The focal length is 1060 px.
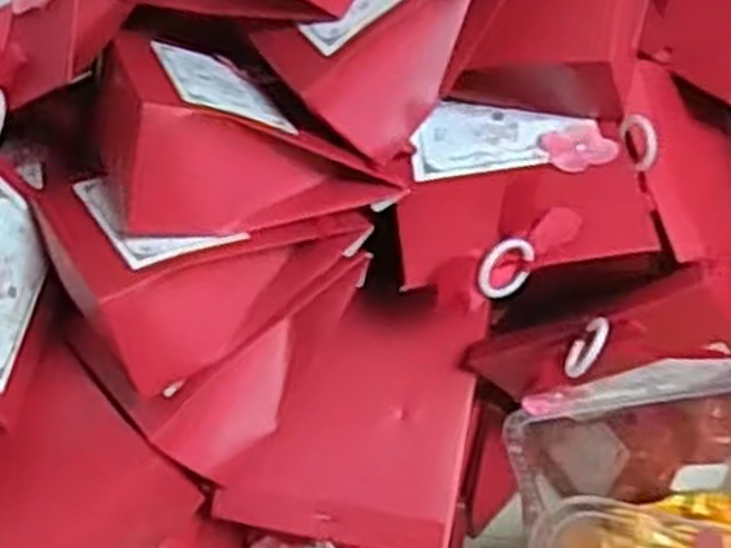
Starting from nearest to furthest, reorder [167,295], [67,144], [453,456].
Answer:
[167,295] → [453,456] → [67,144]

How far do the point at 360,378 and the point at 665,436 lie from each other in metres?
0.284

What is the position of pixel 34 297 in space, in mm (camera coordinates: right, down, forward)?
(-216, 15, 682)

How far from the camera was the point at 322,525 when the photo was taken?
668 millimetres

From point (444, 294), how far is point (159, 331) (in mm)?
164

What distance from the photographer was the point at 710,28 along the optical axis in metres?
0.799

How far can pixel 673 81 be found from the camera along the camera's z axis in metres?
0.768

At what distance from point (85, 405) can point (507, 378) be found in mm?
267

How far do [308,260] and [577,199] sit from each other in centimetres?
16.8

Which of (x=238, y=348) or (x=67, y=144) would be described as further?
(x=67, y=144)

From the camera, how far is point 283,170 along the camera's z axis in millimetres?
639

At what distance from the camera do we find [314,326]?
668mm

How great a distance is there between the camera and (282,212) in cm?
64.4

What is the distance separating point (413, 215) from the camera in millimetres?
657

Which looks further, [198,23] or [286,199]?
[198,23]

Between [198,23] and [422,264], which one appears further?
[198,23]

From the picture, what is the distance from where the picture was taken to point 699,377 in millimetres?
721

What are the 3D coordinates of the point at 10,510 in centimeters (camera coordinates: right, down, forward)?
(-21.6, 14.4, 64.0)

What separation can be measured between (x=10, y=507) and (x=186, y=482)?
0.108 meters

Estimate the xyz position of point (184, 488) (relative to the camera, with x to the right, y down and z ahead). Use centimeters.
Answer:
(-11.5, 13.6, 67.3)

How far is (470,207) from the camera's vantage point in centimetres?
65.7

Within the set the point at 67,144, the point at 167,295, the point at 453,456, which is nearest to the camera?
the point at 167,295

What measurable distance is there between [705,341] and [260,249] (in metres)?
0.281
